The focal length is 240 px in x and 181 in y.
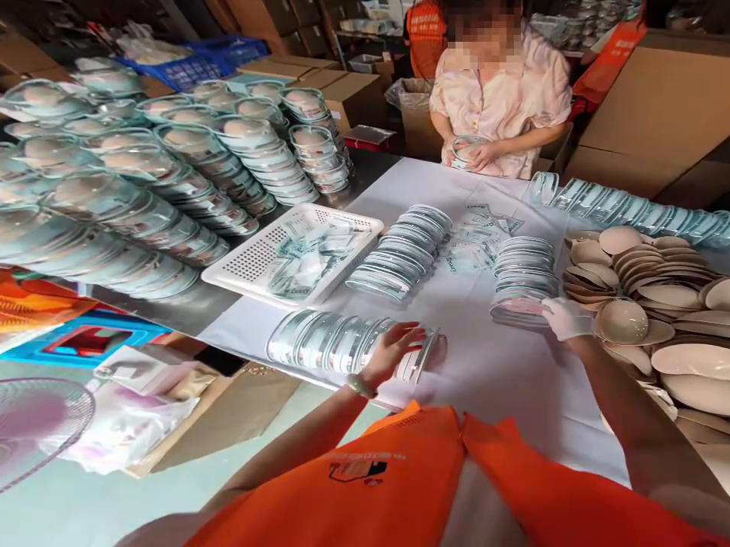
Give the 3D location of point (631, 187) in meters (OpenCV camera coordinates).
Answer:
(1.635, -0.739, 1.082)

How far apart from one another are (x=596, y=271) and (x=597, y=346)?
0.365m

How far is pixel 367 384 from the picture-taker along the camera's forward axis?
0.368m

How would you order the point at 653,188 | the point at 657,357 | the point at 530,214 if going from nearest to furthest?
the point at 657,357 < the point at 530,214 < the point at 653,188

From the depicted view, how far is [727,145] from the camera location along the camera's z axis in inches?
28.65

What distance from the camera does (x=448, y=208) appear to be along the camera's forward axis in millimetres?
862

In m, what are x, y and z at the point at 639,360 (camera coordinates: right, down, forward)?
(0.615, 0.271, 0.384)

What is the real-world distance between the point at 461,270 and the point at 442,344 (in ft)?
0.965

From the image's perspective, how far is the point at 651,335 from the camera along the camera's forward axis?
0.351 meters

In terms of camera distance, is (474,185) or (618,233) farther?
(474,185)

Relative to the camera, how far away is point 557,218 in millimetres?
721

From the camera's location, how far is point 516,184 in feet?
2.887

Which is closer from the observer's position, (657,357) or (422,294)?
(657,357)

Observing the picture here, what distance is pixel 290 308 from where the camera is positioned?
0.674 m

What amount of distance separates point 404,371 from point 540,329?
0.368 metres

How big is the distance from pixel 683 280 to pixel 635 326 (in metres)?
0.260

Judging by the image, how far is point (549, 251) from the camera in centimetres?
55.5

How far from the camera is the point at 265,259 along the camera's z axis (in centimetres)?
87.1

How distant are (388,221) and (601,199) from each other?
763mm

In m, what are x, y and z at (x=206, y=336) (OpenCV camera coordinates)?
(-0.391, 0.223, 0.806)

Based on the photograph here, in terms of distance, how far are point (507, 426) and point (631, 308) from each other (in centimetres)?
44.5

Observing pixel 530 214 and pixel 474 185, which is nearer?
pixel 530 214

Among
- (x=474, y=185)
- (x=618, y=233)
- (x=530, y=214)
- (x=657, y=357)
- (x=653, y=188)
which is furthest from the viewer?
(x=653, y=188)
